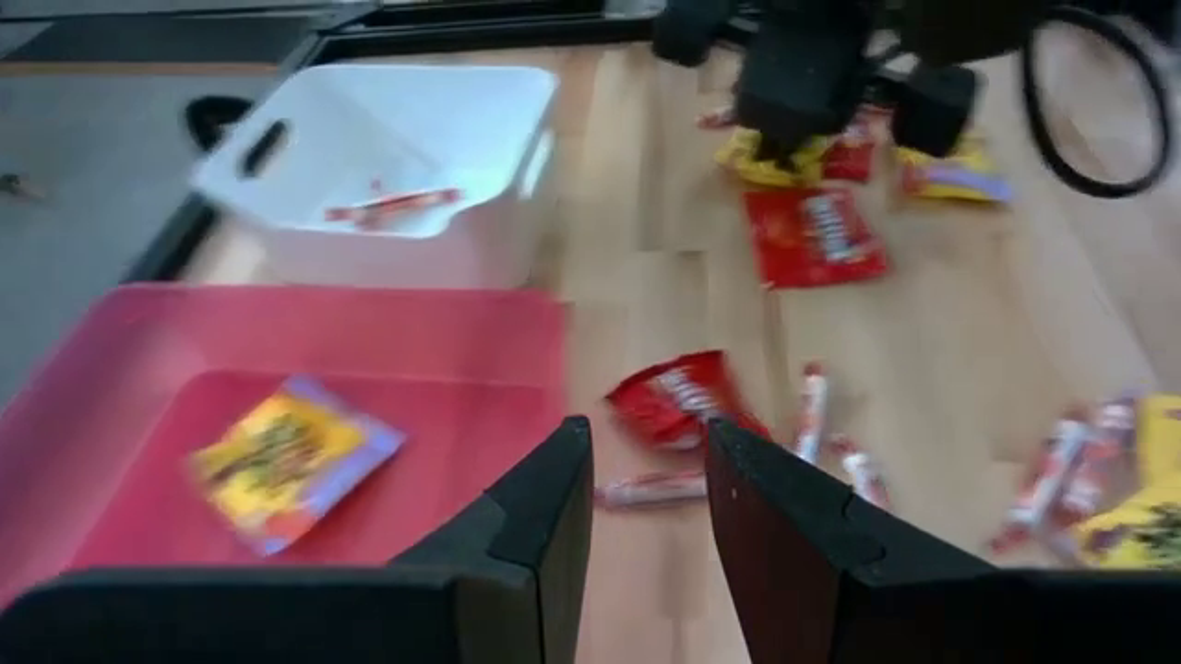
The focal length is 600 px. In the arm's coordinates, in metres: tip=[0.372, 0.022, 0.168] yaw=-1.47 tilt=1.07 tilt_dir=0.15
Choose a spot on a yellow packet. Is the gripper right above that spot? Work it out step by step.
Yellow packet: pixel (1130, 537)
Spot straight below the gripper: below the picture
Offset right in the picture ~ 0.191 m
Offset up in the picture ~ 0.038 m
Picture right, in the arm's axes = (cos(yaw), sin(yaw)) = (cos(-1.47), sin(-1.47)) = (0.101, -0.995)
Picture up, in the arm's axes = (-sin(yaw), cos(yaw)) = (0.995, 0.101)
Move = offset right * picture right + offset up * picture up = 0.191 * (0.101, -0.995) + 0.038 * (0.995, 0.101) = (0.057, -0.186) m
Target = tip + move = (0.372, 0.022) + (0.057, -0.186) = (0.429, -0.164) m
Length of the move = sqrt(0.057**2 + (-0.186)**2) = 0.195 m
Lined up (within 0.02 m)? 0.195 >= 0.02, so no
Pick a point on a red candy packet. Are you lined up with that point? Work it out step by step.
Red candy packet: pixel (667, 399)
Spot straight below the gripper: below the picture
Offset right in the picture ~ 0.011 m
Offset up in the picture ~ 0.115 m
Picture right, in the arm's axes = (cos(yaw), sin(yaw)) = (cos(-1.47), sin(-1.47)) = (0.101, -0.995)
Picture up, in the arm's axes = (-sin(yaw), cos(yaw)) = (0.995, 0.101)
Move = offset right * picture right + offset up * picture up = 0.011 * (0.101, -0.995) + 0.115 * (0.995, 0.101) = (0.116, 0.001) m
Target = tip + move = (0.372, 0.022) + (0.116, 0.001) = (0.488, 0.023) m
Length of the move = sqrt(0.116**2 + 0.001**2) = 0.116 m
Lined up (within 0.02 m)? 0.116 >= 0.02, so no
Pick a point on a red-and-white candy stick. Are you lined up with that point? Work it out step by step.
Red-and-white candy stick: pixel (654, 489)
Spot straight below the gripper: below the picture
Offset right in the picture ~ 0.001 m
Offset up in the picture ~ 0.072 m
Picture right, in the arm's axes = (cos(yaw), sin(yaw)) = (cos(-1.47), sin(-1.47)) = (0.101, -0.995)
Picture up, in the arm's axes = (-sin(yaw), cos(yaw)) = (0.995, 0.101)
Move = offset right * picture right + offset up * picture up = 0.001 * (0.101, -0.995) + 0.072 * (0.995, 0.101) = (0.072, 0.006) m
Target = tip + move = (0.372, 0.022) + (0.072, 0.006) = (0.444, 0.028) m
Length of the move = sqrt(0.072**2 + 0.006**2) = 0.072 m
Lined up (within 0.02 m)? 0.072 >= 0.02, so no
